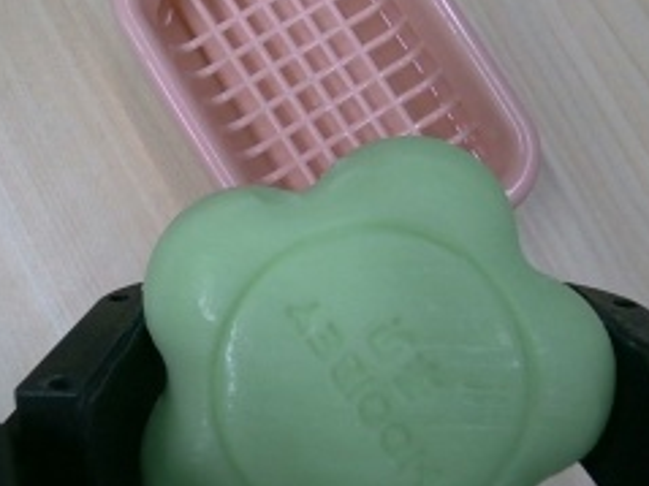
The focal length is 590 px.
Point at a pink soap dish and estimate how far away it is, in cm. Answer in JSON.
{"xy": [310, 50], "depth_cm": 18.4}
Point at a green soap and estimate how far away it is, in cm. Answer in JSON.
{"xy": [389, 365], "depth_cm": 6.9}
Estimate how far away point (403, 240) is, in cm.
7.0
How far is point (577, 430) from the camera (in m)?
0.07
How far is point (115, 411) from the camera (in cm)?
7.1
